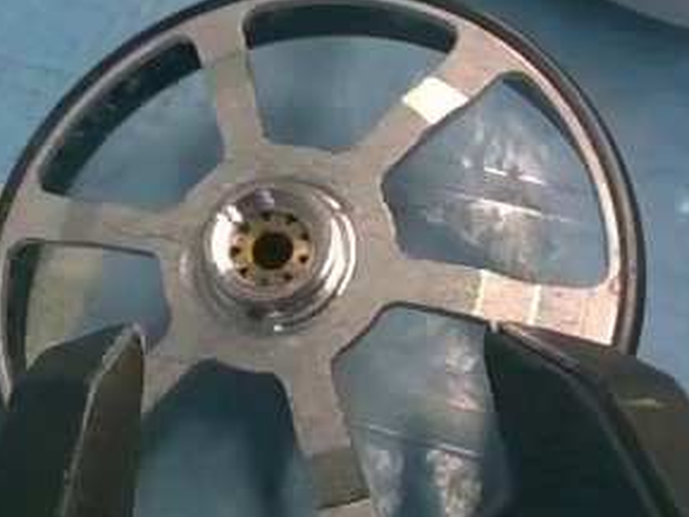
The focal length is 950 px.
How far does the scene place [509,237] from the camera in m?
0.149

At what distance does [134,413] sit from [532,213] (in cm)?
7.8

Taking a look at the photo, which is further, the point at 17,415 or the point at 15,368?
the point at 15,368

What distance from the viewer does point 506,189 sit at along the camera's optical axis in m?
0.153

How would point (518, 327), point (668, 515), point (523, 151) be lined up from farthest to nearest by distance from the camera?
1. point (523, 151)
2. point (518, 327)
3. point (668, 515)

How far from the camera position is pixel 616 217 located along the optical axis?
0.399 feet

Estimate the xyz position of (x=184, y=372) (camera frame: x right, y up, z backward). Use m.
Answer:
(-0.021, -0.015, -0.121)

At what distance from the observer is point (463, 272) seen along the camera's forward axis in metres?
0.125

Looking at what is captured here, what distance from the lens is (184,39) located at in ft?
0.437

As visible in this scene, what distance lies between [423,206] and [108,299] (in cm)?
5.1

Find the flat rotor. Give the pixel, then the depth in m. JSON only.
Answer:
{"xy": [301, 287], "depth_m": 0.117}

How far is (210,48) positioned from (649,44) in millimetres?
79

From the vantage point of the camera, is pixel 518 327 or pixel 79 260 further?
pixel 79 260

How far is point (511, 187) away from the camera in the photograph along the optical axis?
0.502ft

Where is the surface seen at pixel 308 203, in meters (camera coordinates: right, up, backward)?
(-0.005, 0.007, -0.122)

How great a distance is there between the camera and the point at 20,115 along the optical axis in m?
0.155

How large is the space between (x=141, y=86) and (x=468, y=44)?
4.8 cm

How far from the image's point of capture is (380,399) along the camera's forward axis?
13.6 cm
